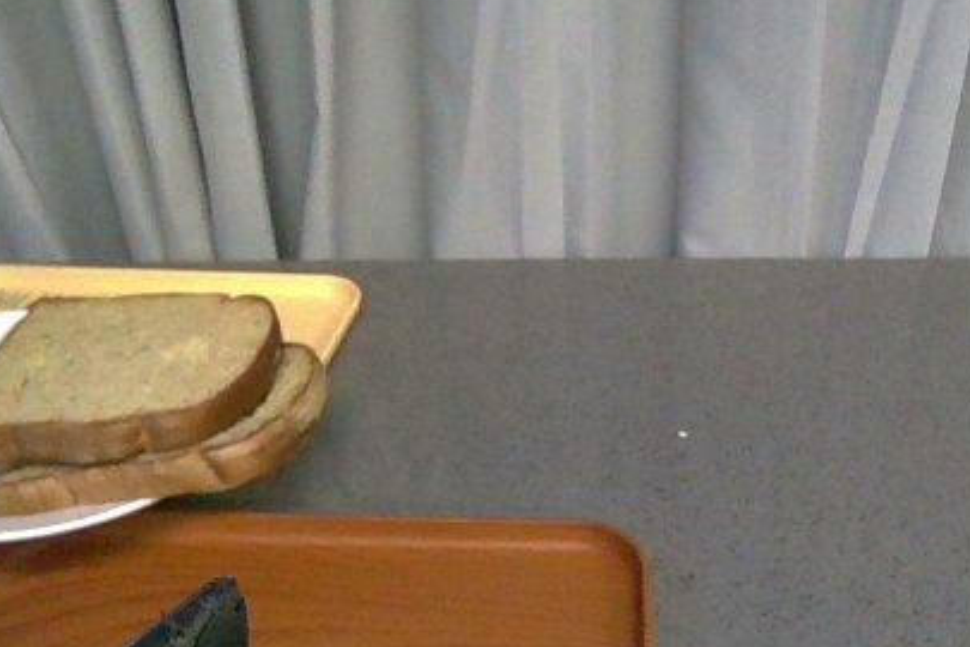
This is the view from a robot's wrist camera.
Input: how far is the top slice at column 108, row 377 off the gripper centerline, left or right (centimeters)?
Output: left 22.5 cm
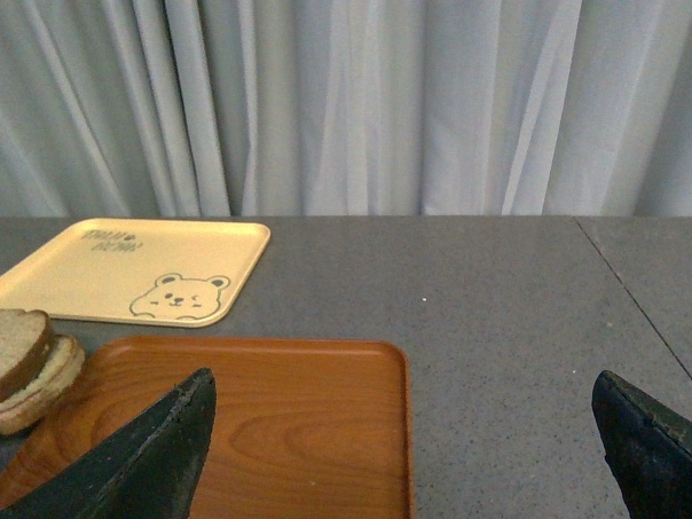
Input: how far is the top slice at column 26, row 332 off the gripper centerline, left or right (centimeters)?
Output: left 28.7 cm
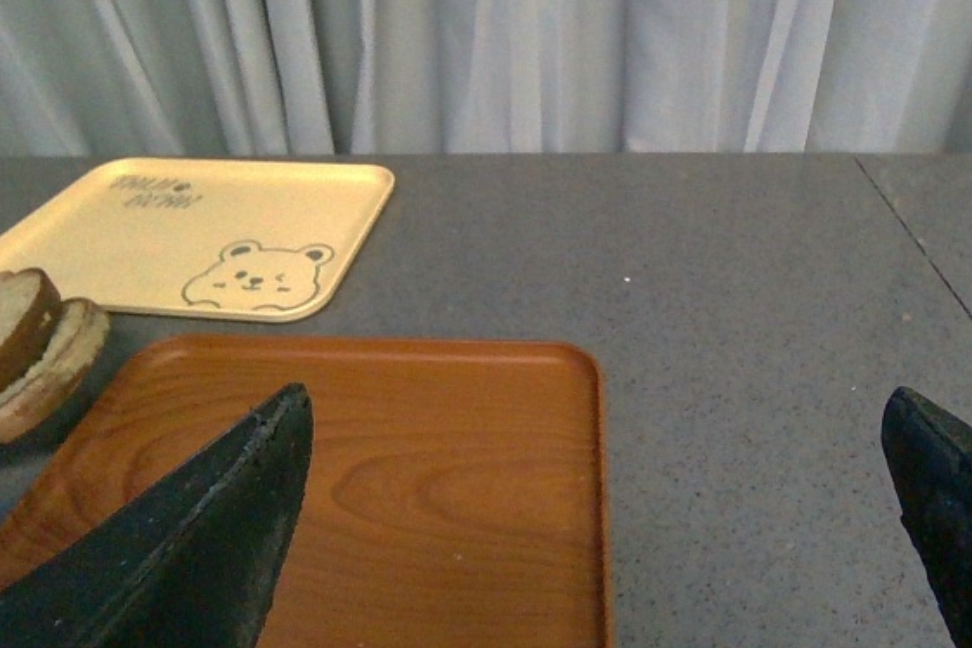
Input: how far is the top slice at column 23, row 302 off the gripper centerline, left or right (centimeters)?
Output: left 29.6 cm
